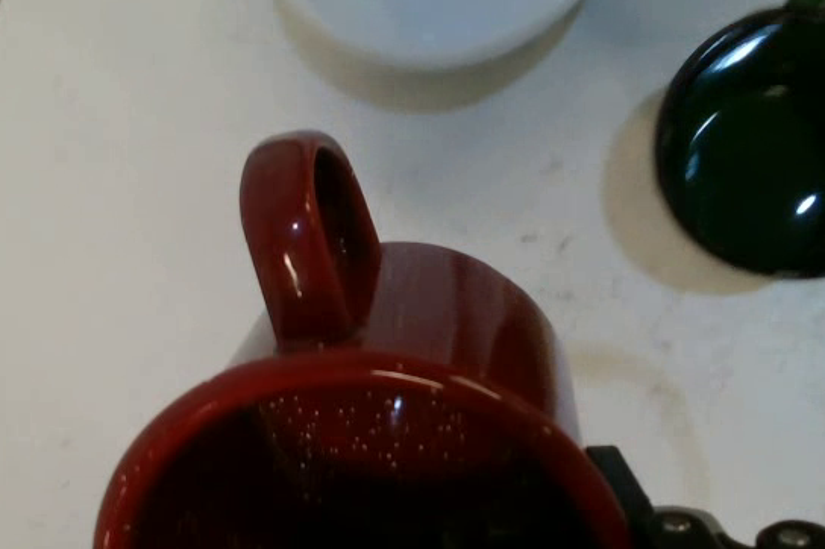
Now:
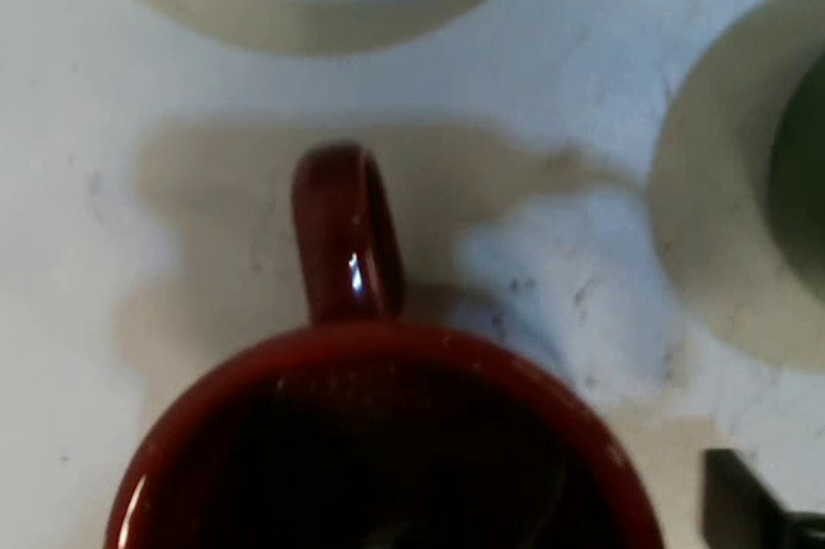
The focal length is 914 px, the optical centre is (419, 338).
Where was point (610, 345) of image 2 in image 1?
[580, 276]
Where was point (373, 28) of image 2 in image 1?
[451, 96]
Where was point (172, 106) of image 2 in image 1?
[341, 138]
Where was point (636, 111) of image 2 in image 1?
[595, 140]
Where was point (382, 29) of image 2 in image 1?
[456, 96]
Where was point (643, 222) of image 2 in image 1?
[600, 203]
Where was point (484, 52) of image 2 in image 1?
[511, 108]
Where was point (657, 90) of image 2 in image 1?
[607, 129]
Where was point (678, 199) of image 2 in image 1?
[620, 190]
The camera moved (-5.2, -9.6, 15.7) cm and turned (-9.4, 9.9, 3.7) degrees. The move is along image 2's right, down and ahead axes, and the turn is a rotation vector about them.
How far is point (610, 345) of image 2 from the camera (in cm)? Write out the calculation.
Match in image 1: (580, 276)
Lens distortion: small
Corrected for the turn = (580, 276) rotated by (9.4, -9.9, -3.7) degrees = (413, 119)
Disparity in y = 119 - 345 = -226 px
Pixels from centre = 119 - 338 = -219 px
Depth = (focal length × move down - pixels from centre × move ahead) / disparity = (914 × (-9.6) - (-219) × 15.7) / (-226) = (-8774.4 - (-3438.3)) / (-226) = -5336.1 / (-226) = 23.6 cm
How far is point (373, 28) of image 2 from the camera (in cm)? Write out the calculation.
Match in image 1: (451, 96)
Lens distortion: small
Corrected for the turn = (451, 96) rotated by (9.4, -9.9, -3.7) degrees = (267, -74)
Disparity in x = 267 - 373 = -106 px
Pixels from centre = 267 - 419 = -152 px
Depth = (focal length × move right - pixels from centre × move ahead) / disparity = (914 × (-5.2) - (-152) × 15.7) / (-106) = (-4752.8 - (-2386.4)) / (-106) = -2366.4 / (-106) = 22.3 cm
